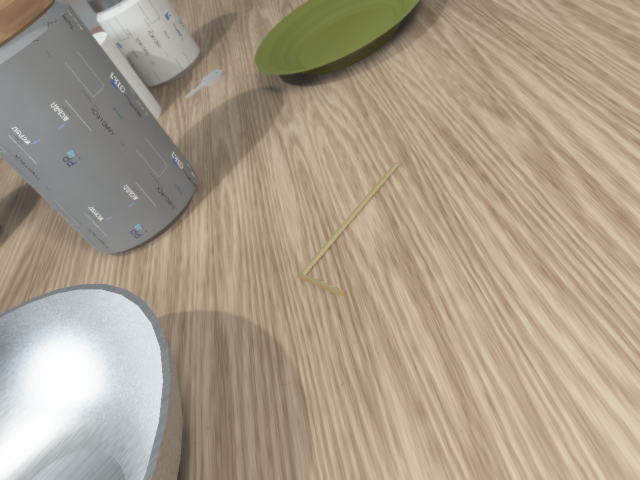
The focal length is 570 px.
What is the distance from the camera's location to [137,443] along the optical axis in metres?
0.239

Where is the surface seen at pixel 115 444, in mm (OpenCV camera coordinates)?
(-89, 89, 246)

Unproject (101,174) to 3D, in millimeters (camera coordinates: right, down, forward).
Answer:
(-125, -37, 324)

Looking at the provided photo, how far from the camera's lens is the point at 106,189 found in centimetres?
32.9

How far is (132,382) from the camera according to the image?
9.81 inches

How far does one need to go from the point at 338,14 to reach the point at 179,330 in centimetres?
31.1

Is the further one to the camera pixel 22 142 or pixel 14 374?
pixel 22 142

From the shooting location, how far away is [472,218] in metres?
0.252

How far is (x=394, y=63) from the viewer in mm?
385

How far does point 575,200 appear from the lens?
23.3 cm

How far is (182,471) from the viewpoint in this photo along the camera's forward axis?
0.226 metres

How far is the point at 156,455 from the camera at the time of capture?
0.544 feet

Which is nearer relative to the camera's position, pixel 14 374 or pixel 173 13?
pixel 14 374

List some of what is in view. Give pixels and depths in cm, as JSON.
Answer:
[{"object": "key", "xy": [207, 81], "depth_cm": 51.1}]

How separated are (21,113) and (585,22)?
31.0 cm

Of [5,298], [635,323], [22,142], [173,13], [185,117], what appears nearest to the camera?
[635,323]

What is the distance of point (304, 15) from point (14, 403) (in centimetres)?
36.6

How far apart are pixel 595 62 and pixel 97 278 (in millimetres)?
314
